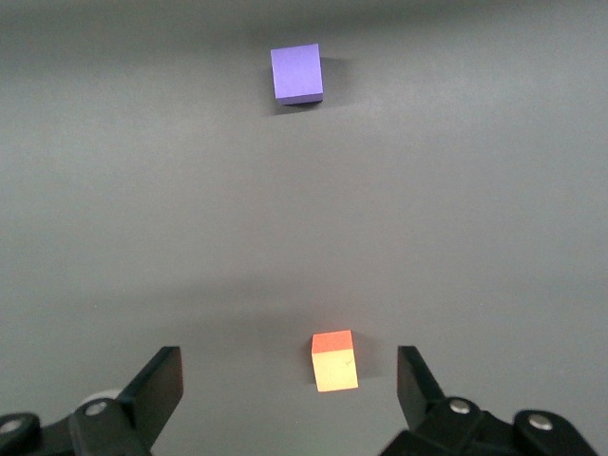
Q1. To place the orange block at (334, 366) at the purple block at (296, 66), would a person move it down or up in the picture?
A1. Up.

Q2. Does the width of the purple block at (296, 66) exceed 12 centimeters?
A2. No.

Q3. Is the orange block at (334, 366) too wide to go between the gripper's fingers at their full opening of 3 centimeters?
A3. Yes.

